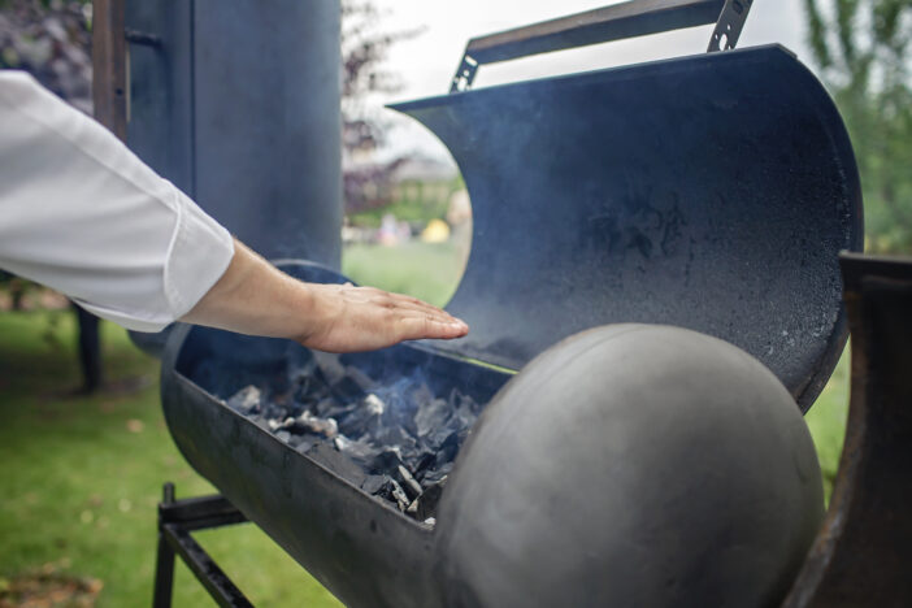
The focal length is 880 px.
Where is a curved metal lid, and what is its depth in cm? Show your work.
Position in the image: (659, 209)
Opposite edges: (394, 108), (861, 225)
Size in the image = sqrt((861 - 394)^2 + (225 - 108)^2) = 481 px
True size: about 53.0 cm
Depth = focal length * true size / size in the image = 880 * 53.0 / 481 = 97.0 cm
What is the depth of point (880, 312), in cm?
53.9
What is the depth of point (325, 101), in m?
1.457
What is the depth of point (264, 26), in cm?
135.9
